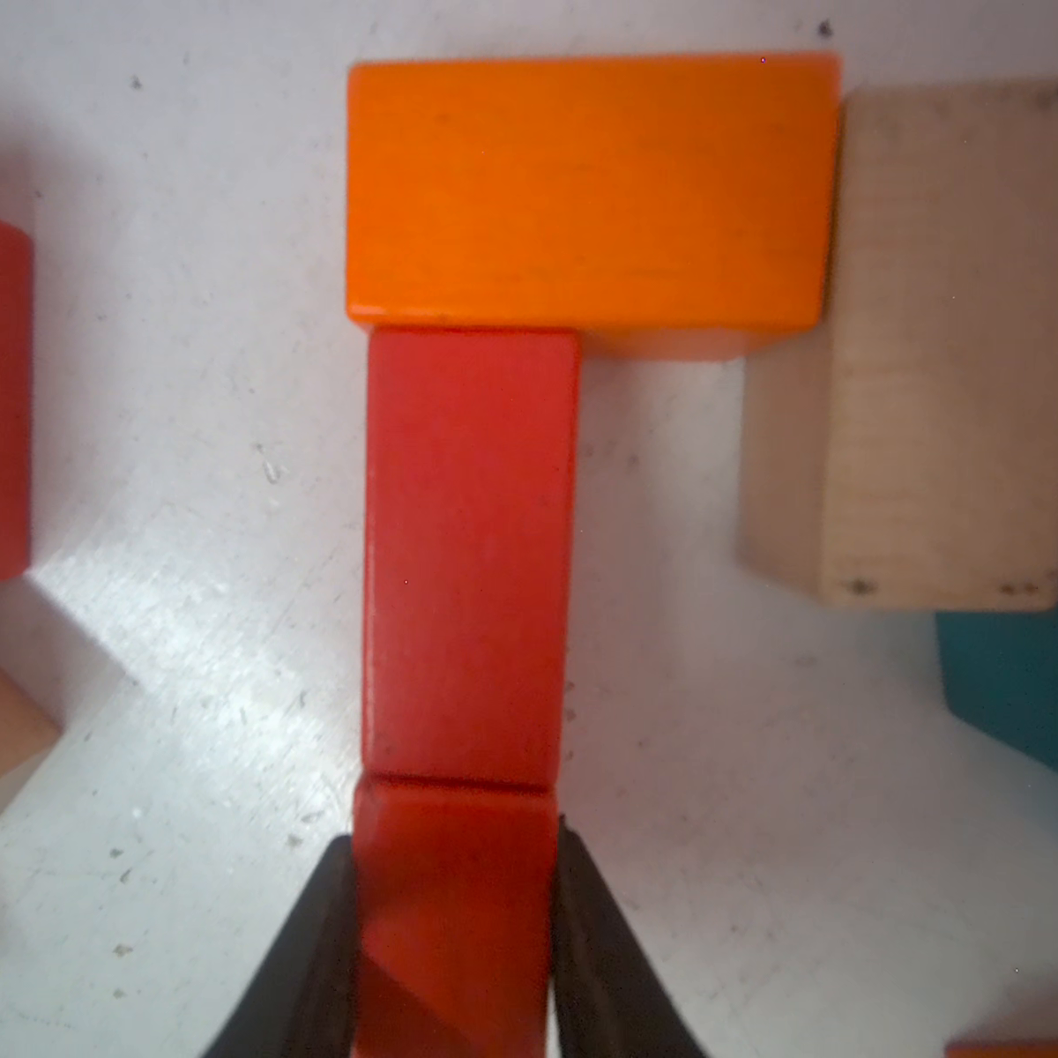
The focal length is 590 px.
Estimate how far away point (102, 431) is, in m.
0.11
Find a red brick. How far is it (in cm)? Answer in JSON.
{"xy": [458, 915], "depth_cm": 8.1}
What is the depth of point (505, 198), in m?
0.07
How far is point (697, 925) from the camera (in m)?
0.12
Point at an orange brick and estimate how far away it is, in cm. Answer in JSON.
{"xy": [584, 184], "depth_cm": 7.3}
